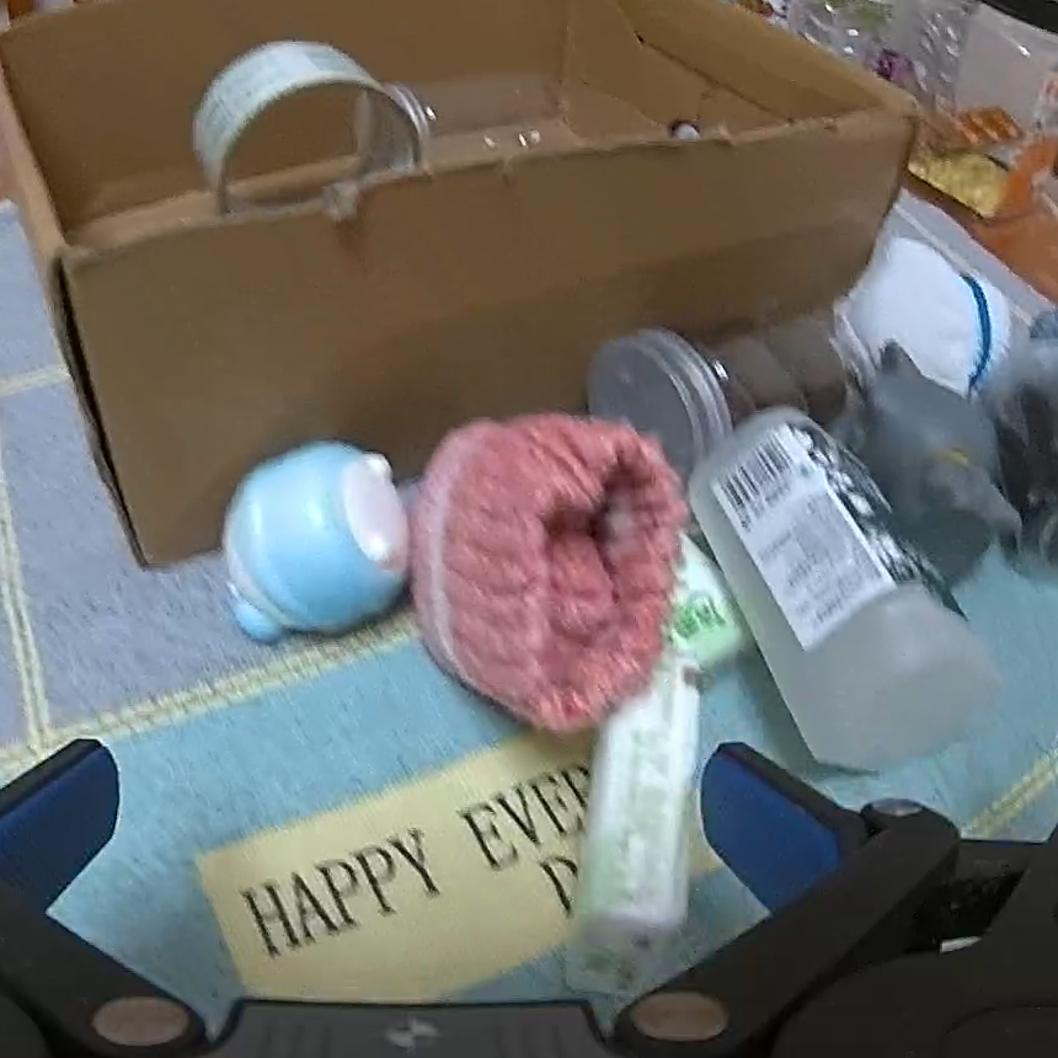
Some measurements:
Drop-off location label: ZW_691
Tell me the distance between the pale blue toy near 310,544 and the pink rolled cloth near 550,567. Give it in meters.
Answer:
0.064 m.
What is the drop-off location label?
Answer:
The drop-off location label is ZW_691.
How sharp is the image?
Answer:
Somewhat blurry
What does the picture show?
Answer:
A gripper faces a cluttered patterned cloth with a pink knitted item, a bottle, a light blue rounded object and other things in front of an open box.
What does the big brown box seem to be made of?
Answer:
Cardboard
0.1 m of clearance, enough for the pale blue toy near 310,544?
Answer:
Yes.
